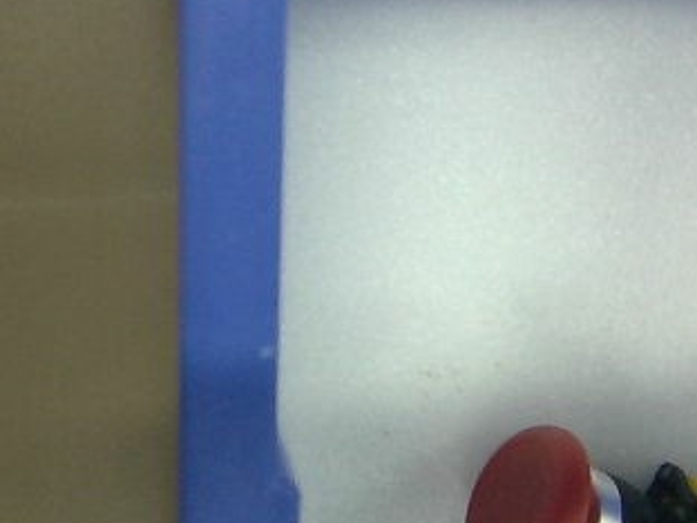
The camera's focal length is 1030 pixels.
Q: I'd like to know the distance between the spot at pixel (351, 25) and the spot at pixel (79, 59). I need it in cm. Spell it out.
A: six centimetres
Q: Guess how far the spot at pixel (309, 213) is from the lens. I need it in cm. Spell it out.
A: twenty-five centimetres
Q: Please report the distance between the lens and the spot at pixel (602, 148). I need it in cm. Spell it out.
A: twenty-six centimetres
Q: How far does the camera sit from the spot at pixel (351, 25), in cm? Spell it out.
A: twenty-four centimetres
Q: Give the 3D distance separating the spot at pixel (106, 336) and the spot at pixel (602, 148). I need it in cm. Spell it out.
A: thirteen centimetres
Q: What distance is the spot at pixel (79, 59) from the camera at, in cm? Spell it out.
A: twenty-two centimetres
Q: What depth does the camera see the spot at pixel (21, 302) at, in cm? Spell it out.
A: twenty-three centimetres
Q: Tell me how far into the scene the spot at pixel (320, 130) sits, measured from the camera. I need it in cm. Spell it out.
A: twenty-five centimetres
